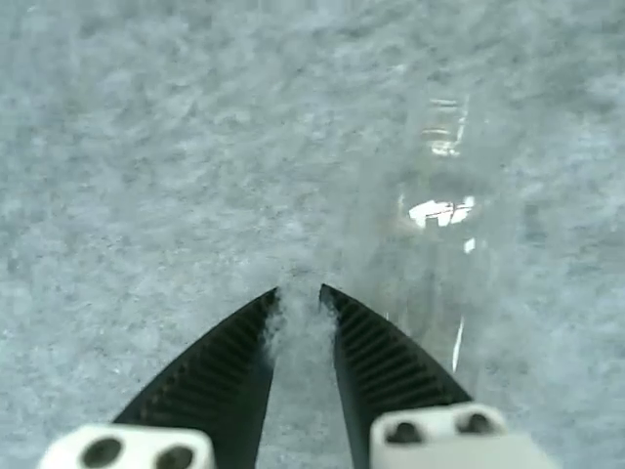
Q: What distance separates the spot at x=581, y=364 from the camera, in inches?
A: about 6 inches
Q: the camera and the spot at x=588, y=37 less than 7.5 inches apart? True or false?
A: true
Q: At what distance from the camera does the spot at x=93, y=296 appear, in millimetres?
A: about 150 millimetres
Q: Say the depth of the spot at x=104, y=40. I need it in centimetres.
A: about 12 centimetres
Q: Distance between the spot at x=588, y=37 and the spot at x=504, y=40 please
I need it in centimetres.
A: about 2 centimetres
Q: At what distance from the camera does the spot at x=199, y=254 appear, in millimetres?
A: about 142 millimetres
